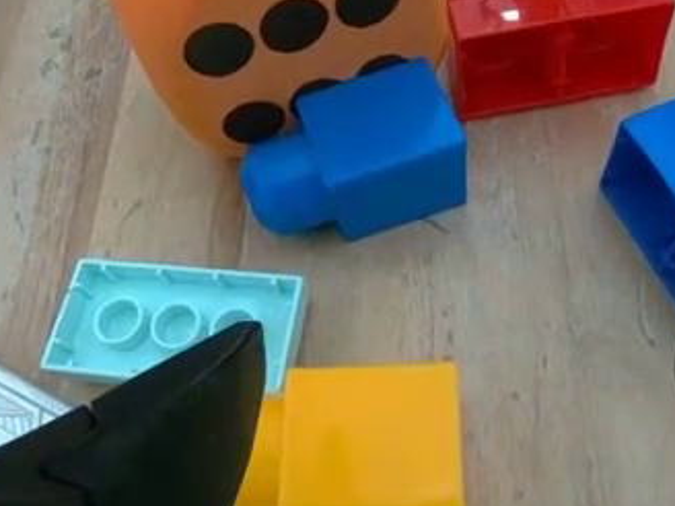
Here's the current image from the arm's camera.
If the yellow block at 357,437 is pushed straight away from the red block at 558,40, which way does the yellow block at 357,437 slide in the image, left or right?
A) left
B) right
-> A
If you crop this photo a little at a time from the bottom edge, which of the red block at 558,40 or the yellow block at 357,437 gets cut off first?
A) the red block
B) the yellow block
-> B
If a plate must go to the right of both the yellow block at 357,437 and the red block at 558,40 in the image, which one must it go beside, the yellow block at 357,437 or the red block at 558,40?
A) the red block
B) the yellow block
-> A
